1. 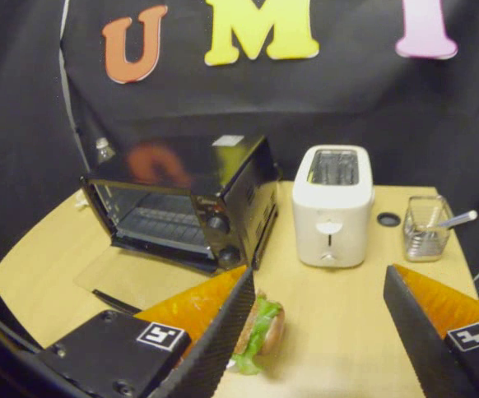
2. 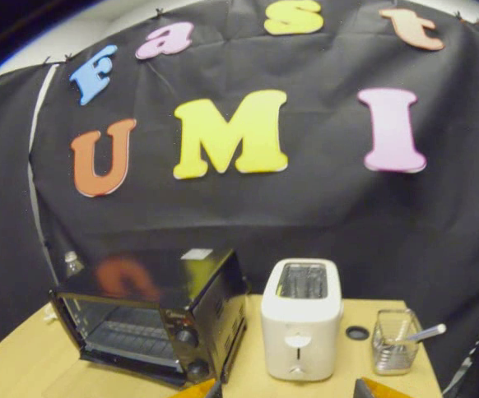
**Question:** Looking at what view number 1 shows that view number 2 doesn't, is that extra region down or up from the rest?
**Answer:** down

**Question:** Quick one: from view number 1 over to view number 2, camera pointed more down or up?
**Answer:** up

